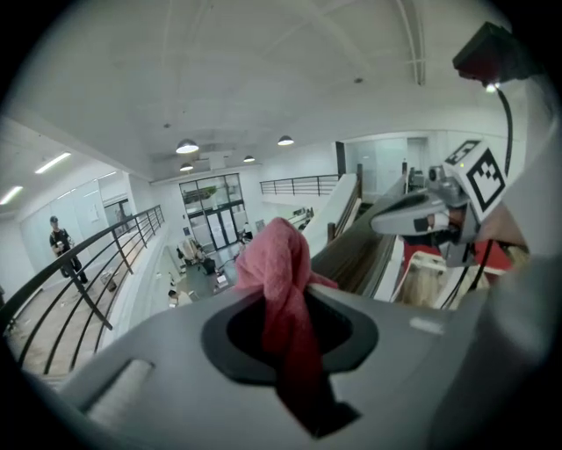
**Is the point at (197, 165) more than 41 ft from where the picture was taken? Write 1 for yes and 0 for no.**
0

**please estimate depth for the point at (342, 117)**
About 10.7 ft.

**quick q: the point at (249, 98) farther from cam than the point at (192, 270)? Write 1 for yes and 0 for no.**
0

**Would you say the point at (240, 222) or the point at (284, 141) is farther from the camera?**
The point at (240, 222).

